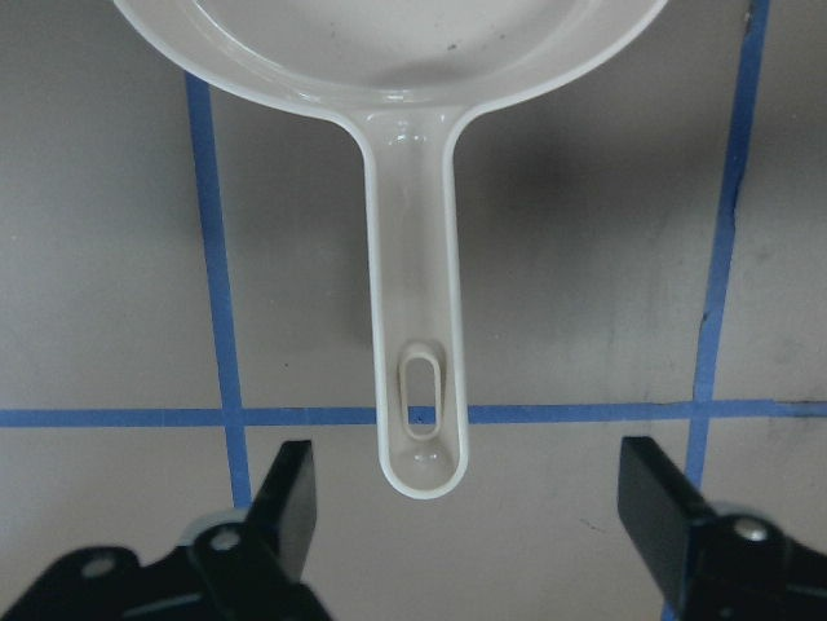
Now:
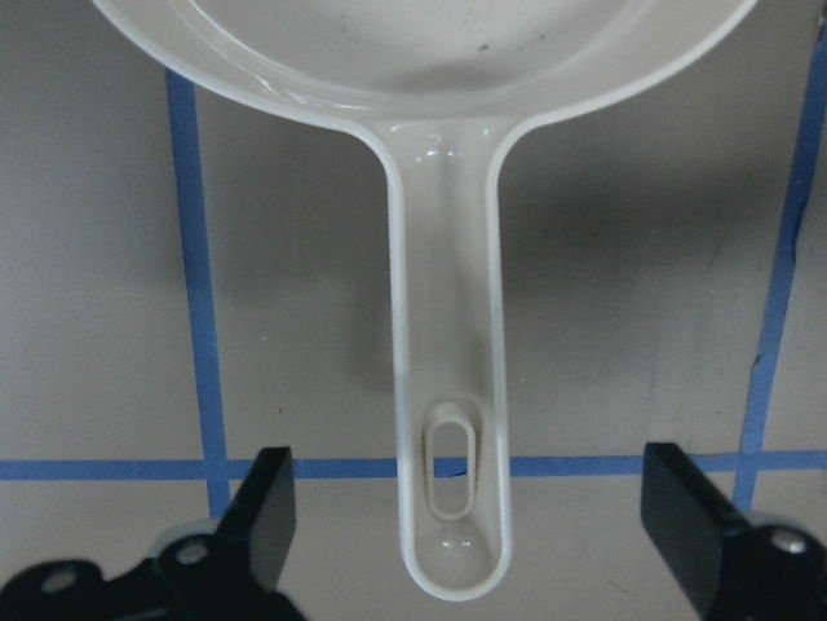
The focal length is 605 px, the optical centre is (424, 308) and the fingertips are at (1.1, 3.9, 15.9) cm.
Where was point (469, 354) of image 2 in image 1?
[435, 303]
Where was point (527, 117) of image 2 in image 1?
[477, 104]
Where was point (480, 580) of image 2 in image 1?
[443, 482]
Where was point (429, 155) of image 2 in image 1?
[399, 139]
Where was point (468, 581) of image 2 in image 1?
[434, 483]
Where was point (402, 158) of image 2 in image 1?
[376, 142]
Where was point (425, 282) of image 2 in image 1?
[394, 241]
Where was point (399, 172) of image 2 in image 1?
[373, 154]
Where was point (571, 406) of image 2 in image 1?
[540, 360]
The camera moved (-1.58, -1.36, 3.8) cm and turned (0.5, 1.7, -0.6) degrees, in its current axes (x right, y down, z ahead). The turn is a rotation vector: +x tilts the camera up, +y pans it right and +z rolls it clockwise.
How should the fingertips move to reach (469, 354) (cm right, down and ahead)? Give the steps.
Match in image 1: (435, 303)
Lens distortion: small
Without the rotation = (435, 303) rotated by (-0.5, -1.7, 0.6) degrees = (417, 308)
Parallax in x = 417 - 469 = -52 px
Pixels from centre = 417 - 424 = -7 px
Depth = (focal length * move right - pixels from centre * move ahead) / parallax = (605 * (-1.58) - (-7) * 3.8) / (-52) = (-955.9 - (-26.6)) / (-52) = -929.3 / (-52) = 17.9 cm
Right of the camera = (x - centre x) * depth / focal length = (469 - 424) * 17.9 / 605 = 1.3 cm
Down from the camera = (y - centre y) * depth / focal length = (354 - 308) * 17.9 / 605 = 1.4 cm
Offset = (right, down, depth) - fingertips = (1.3, 1.4, 17.9) - (1.1, 3.9, 15.9) = (0.2, -2.5, 2.0) cm
Between the fingers? no
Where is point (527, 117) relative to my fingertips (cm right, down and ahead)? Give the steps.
Match in image 1: (477, 104)
Lens distortion: small
Without the rotation = (477, 104) rotated by (-0.5, -1.7, 0.6) degrees = (461, 111)
Parallax in x = 461 - 527 = -66 px
Pixels from centre = 461 - 424 = 37 px
Depth = (focal length * move right - pixels from centre * move ahead) / parallax = (605 * (-1.58) - 37 * 3.8) / (-66) = (-955.9 - 140.6) / (-66) = -1096.5 / (-66) = 16.6 cm
Right of the camera = (x - centre x) * depth / focal length = (527 - 424) * 16.6 / 605 = 2.8 cm
Down from the camera = (y - centre y) * depth / focal length = (117 - 308) * 16.6 / 605 = -5.2 cm
Offset = (right, down, depth) - fingertips = (2.8, -5.2, 16.6) - (1.1, 3.9, 15.9) = (1.7, -9.1, 0.7) cm
Between the fingers? no
